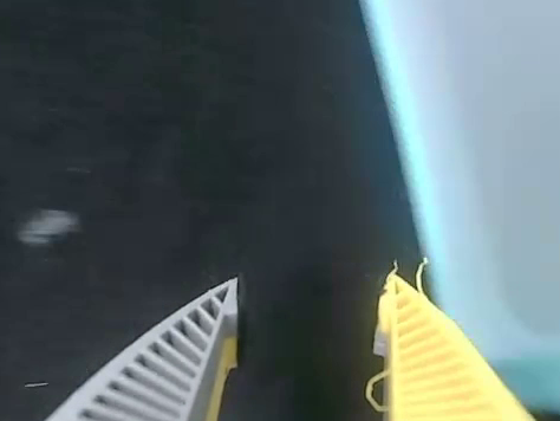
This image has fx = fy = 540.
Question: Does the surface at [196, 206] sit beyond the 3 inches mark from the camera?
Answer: yes

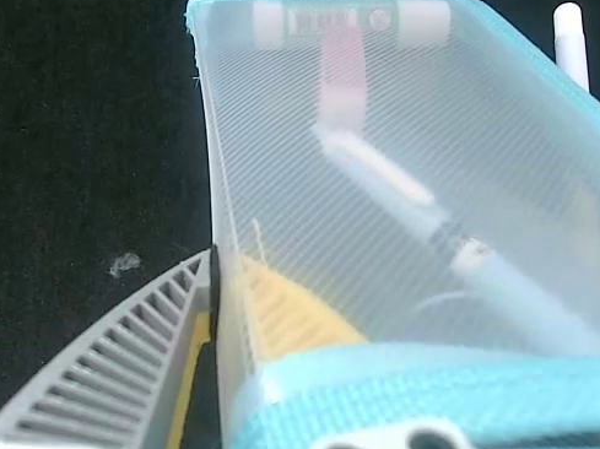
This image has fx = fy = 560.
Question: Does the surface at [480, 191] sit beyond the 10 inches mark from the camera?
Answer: no

